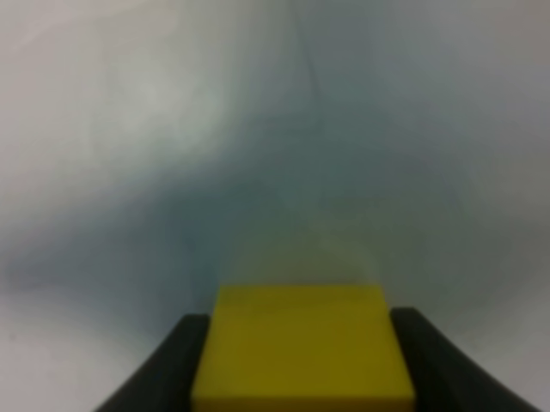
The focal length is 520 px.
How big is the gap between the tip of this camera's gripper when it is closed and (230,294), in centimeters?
1.7

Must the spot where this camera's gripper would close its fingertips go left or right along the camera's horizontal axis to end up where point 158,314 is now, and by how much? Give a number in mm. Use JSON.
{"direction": "left", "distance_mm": 32}

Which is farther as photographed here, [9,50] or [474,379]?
[9,50]

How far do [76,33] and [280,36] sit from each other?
42 mm

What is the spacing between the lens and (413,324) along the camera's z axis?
0.370ft

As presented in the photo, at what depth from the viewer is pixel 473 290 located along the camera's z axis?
0.425 ft

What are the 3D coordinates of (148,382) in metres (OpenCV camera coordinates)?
(-0.022, 0.031, 0.092)

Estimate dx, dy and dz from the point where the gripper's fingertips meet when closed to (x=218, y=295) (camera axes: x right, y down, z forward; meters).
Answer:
(-0.016, -0.009, 0.004)

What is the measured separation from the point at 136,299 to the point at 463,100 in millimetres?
89

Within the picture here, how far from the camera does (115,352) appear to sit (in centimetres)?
13.2

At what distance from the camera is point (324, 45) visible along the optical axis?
4.36 inches

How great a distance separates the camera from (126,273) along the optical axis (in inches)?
4.95

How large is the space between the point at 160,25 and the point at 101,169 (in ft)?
0.112

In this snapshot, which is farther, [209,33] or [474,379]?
[209,33]

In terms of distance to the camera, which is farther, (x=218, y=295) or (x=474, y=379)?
(x=218, y=295)

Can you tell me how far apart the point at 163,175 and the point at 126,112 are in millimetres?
16

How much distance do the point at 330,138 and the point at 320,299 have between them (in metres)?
0.037

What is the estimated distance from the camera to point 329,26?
0.110m

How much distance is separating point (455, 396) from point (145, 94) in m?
0.085

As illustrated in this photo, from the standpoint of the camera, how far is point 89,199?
12.0 centimetres

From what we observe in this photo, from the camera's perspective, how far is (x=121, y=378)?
3.52 inches

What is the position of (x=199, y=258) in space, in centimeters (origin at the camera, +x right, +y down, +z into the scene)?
(-1.8, 1.2, 12.5)

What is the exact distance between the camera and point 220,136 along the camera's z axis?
0.116 m

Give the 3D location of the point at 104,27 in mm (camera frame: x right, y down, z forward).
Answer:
(-35, -37, 109)
